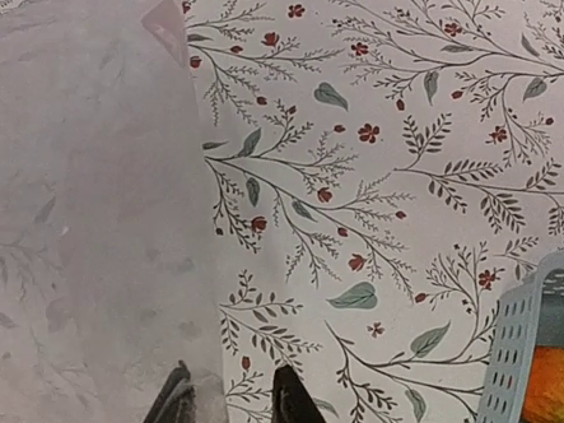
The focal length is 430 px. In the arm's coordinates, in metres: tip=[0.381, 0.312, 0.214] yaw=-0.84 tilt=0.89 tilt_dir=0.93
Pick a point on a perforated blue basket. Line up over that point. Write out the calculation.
Perforated blue basket: at (562, 303)
Where the gripper would land: (303, 354)
Error right in the picture ≈ 0.189 m
Error up in the picture ≈ 0.006 m
Picture right, in the arm's axes = (cos(yaw), sin(yaw)) = (cos(-0.84), sin(-0.84)) = (0.667, -0.745)
Picture up, in the arm's axes = (-sin(yaw), cos(yaw)) = (0.745, 0.667)
Move = error right × picture right + error up × picture up = 0.189 × (0.667, -0.745) + 0.006 × (0.745, 0.667) = (0.131, -0.137) m
New position = tip + move = (0.381, 0.312) + (0.131, -0.137) = (0.512, 0.175) m
Distance to move = √(0.131² + (-0.137)²) = 0.190 m
Already lined up (within 0.02 m)? 0.190 ≥ 0.02, so no
